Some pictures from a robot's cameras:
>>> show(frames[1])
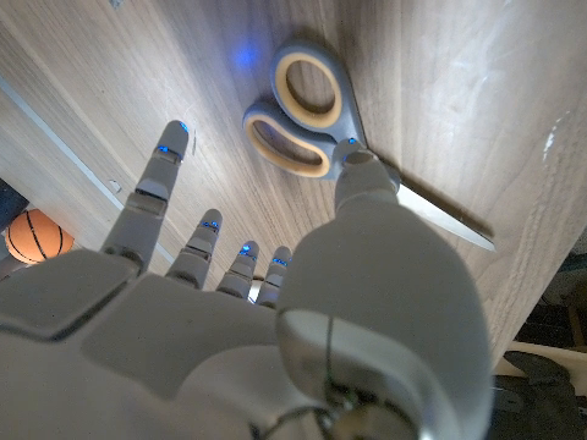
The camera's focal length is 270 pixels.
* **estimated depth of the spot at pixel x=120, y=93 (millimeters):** 221
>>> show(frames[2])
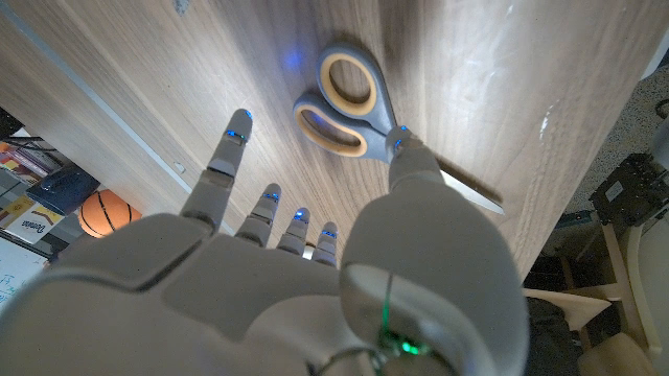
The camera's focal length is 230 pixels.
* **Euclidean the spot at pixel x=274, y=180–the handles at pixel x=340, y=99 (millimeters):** 147
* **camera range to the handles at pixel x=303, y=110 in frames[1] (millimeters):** 176
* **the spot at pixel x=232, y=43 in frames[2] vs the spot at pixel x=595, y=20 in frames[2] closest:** spot at pixel x=595, y=20 in frames[2]
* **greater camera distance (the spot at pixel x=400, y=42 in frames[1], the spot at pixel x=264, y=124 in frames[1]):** spot at pixel x=264, y=124 in frames[1]
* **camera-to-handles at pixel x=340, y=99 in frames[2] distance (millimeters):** 175
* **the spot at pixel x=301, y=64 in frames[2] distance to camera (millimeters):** 173
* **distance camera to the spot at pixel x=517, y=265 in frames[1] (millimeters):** 222
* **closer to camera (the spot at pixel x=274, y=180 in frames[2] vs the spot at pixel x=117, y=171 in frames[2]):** spot at pixel x=274, y=180 in frames[2]
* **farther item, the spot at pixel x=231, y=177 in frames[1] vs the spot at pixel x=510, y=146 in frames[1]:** spot at pixel x=231, y=177 in frames[1]
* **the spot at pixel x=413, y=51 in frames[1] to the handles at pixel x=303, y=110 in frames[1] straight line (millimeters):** 65
